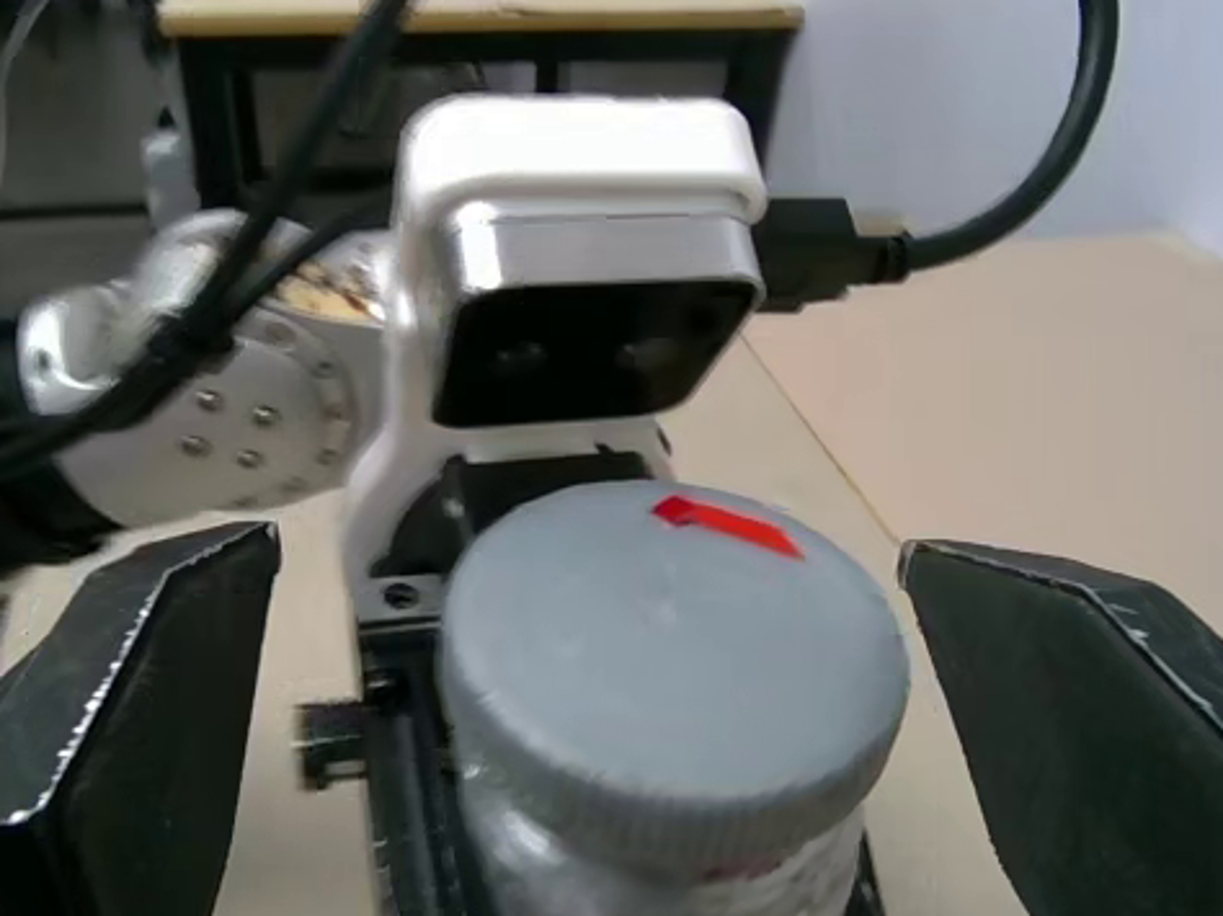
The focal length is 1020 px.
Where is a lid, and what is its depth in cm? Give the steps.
Position in the image: (674, 669)
Edge pixels: (445, 619), (893, 731)
Apparent size = √((893 − 445)² + (731 − 619)²) = 462 px
Real size ≈ 4.4 cm
Depth = focal length × real size ÷ apparent size = 1020 × 4.4 ÷ 462 = 9.7 cm
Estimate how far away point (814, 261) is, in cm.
14.3
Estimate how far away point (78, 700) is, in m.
0.065
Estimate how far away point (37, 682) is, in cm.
6.7
